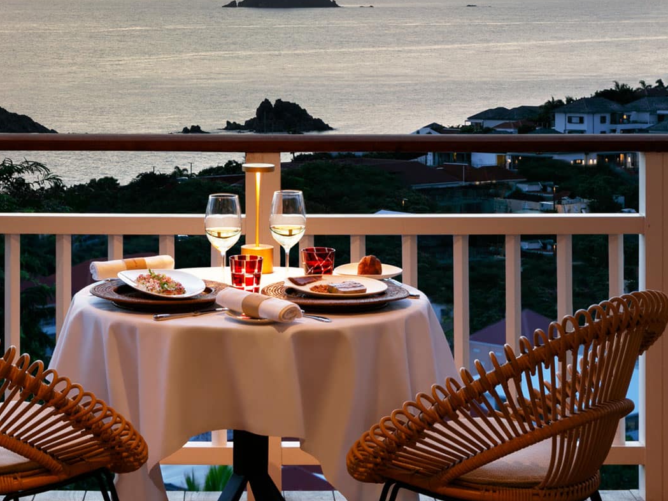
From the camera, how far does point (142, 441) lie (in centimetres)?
225

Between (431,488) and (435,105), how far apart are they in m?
12.1

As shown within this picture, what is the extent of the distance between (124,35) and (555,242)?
10.7 m

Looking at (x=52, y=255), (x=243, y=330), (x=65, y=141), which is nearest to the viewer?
(x=243, y=330)

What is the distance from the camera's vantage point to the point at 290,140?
3217mm

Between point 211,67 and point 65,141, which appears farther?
point 211,67

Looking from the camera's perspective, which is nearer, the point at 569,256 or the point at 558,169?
the point at 569,256

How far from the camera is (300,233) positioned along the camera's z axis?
8.57 ft

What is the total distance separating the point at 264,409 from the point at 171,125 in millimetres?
11486

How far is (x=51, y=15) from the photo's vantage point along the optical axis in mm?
13513

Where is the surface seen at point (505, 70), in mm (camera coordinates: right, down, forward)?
(2022, -2123, 13958)

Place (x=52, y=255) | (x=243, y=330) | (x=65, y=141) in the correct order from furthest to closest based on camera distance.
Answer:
(x=52, y=255) > (x=65, y=141) > (x=243, y=330)

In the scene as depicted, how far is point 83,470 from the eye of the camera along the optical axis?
221 cm

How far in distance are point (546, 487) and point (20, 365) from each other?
3.26 feet

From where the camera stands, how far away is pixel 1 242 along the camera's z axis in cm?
916

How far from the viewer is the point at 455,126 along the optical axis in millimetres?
14001

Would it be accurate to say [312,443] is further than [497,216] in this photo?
No

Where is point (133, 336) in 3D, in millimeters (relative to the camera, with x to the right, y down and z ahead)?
(-402, 172, 2323)

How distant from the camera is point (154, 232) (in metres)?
3.25

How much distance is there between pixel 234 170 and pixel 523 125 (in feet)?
14.1

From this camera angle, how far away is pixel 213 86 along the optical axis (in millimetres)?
13650

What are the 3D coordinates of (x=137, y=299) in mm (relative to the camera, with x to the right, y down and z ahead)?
(-407, 102, 2406)

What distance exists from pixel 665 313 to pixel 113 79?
12.1 meters
